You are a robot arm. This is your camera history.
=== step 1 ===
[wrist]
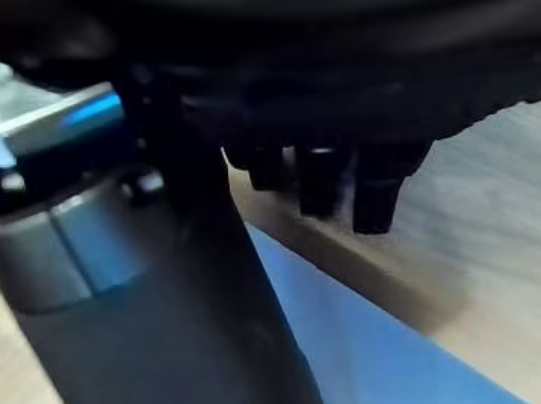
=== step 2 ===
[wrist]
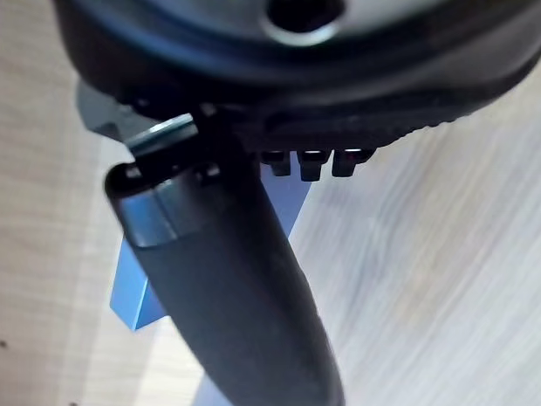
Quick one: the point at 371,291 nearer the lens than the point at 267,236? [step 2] no
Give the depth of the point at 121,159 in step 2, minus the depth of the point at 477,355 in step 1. 16.3 cm
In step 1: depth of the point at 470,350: 17.7 cm
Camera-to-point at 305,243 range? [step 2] 30.6 cm
